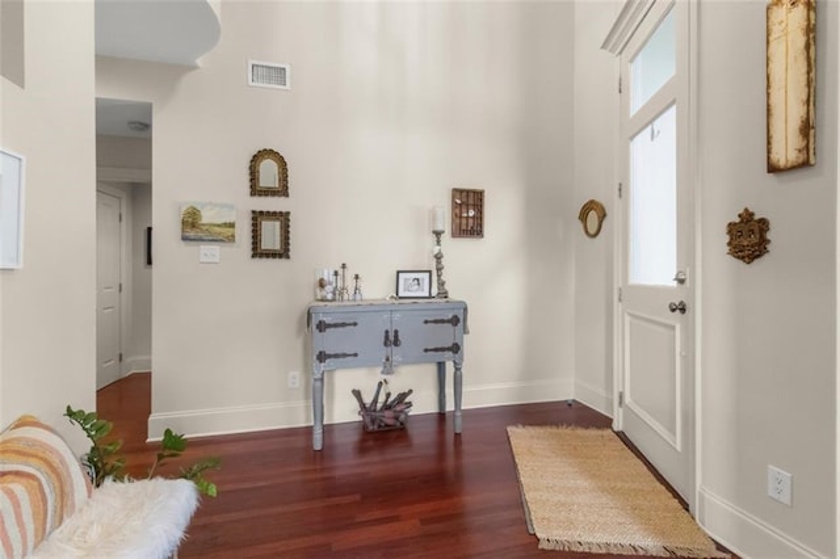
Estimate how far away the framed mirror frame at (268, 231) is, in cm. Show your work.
Edges: (270, 210), (270, 259)
Actual size ≈ 34.1 cm
Size in the image = 259 - 210 = 49 px
Focal length ≈ 390 px
Depth = focal length * actual size / size in the image = 390 * 34.1 / 49 = 271.4 cm
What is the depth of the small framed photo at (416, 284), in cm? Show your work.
Edges: (395, 284), (432, 284)
Actual size ≈ 28.2 cm
Size in the image = 432 - 395 = 37 px
Depth = focal length * actual size / size in the image = 390 * 28.2 / 37 = 297.2 cm
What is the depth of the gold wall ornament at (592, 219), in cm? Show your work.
Edges: (592, 199), (592, 238)
Actual size ≈ 31.6 cm
Size in the image = 238 - 199 = 39 px
Depth = focal length * actual size / size in the image = 390 * 31.6 / 39 = 316.0 cm
